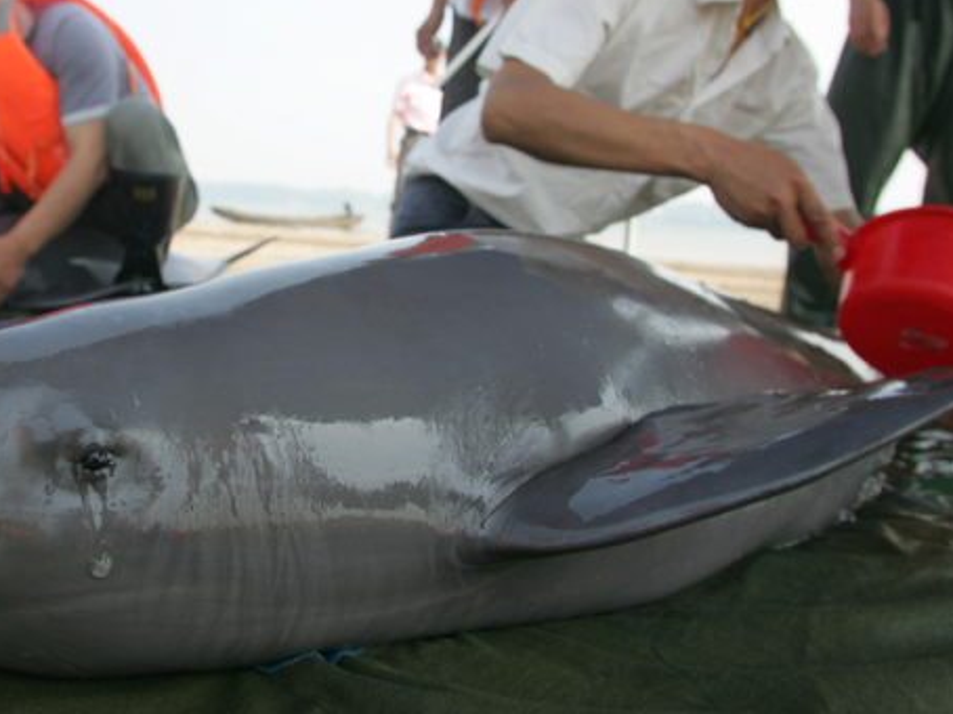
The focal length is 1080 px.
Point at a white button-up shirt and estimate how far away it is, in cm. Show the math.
Pixel: (641, 66)
Edges: (414, 150), (796, 40)
Span in the image = √((796 − 414)² + (150 − 40)²) = 398 px
Real span ≈ 57.0 cm
Distance from the camera = focal length × real span / span in the image = 1080 × 57.0 / 398 = 154.7 cm
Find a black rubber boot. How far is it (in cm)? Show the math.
Pixel: (145, 223)
Edges: (143, 288), (147, 173)
Span in the image = √((147 − 143)² + (288 − 173)²) = 115 px
Real span ≈ 22.7 cm
Distance from the camera = focal length × real span / span in the image = 1080 × 22.7 / 115 = 213.2 cm
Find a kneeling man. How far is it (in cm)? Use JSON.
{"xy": [32, 118], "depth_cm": 211.6}
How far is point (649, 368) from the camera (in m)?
1.071
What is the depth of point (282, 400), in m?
0.932
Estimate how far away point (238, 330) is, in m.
0.962
